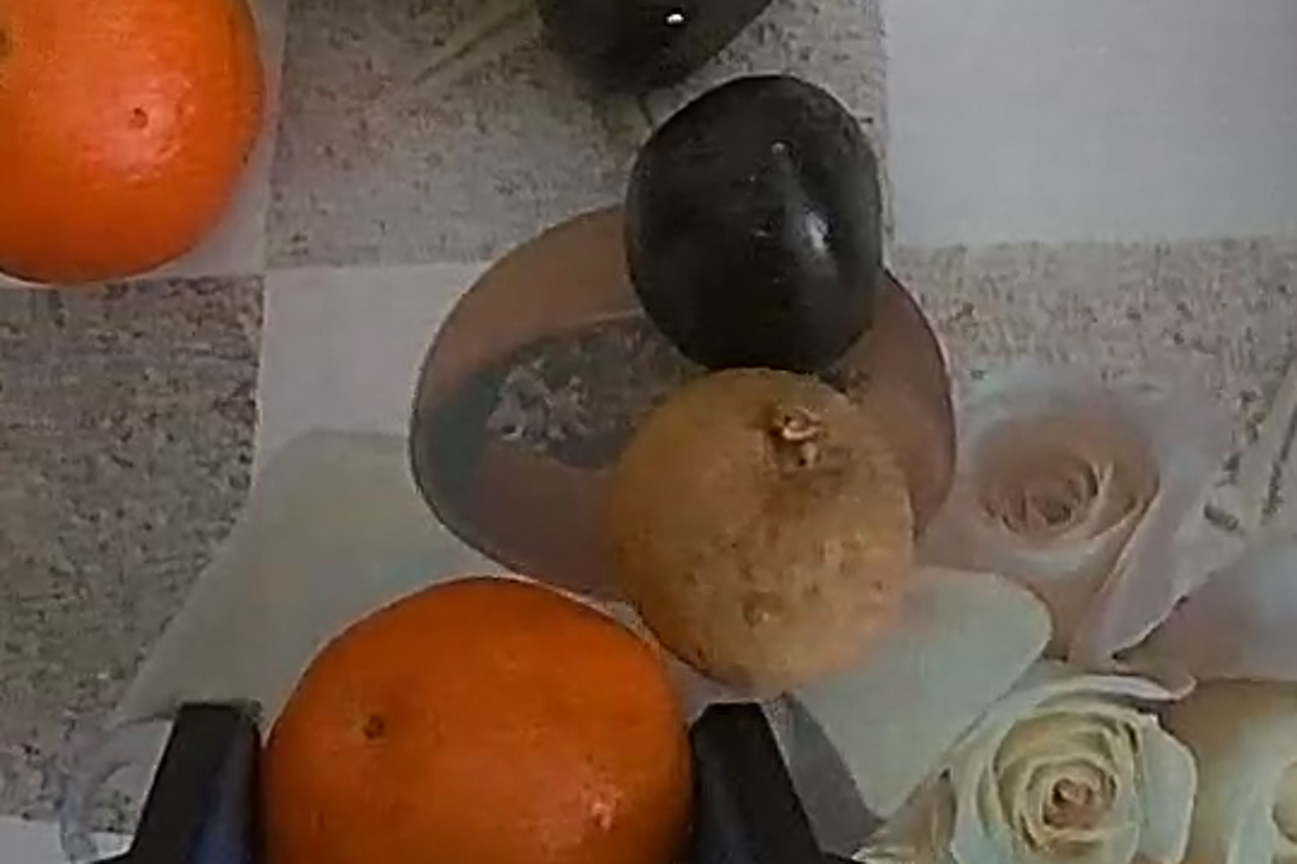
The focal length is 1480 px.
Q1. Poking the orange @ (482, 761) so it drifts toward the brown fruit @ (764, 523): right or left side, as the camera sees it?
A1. left

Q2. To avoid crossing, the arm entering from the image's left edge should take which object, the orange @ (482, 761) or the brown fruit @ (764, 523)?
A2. the orange

